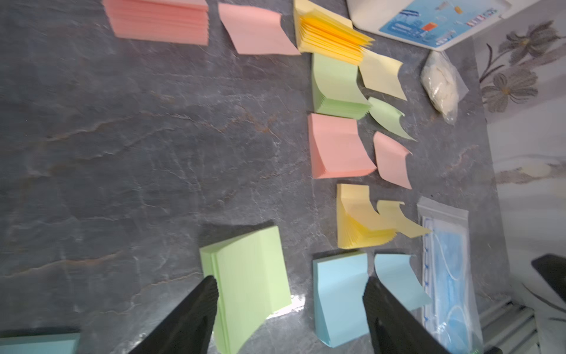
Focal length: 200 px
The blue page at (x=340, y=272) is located 0.159 m from the end effector's fingertips.
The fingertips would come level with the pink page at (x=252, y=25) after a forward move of 0.214 m.
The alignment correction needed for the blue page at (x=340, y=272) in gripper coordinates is 0.063 m right and 0.111 m down.
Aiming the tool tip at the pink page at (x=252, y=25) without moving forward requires 0.040 m left and 0.130 m up.
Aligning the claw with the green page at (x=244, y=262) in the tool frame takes 0.039 m left and 0.059 m down.
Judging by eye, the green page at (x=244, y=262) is 0.179 m from the camera.
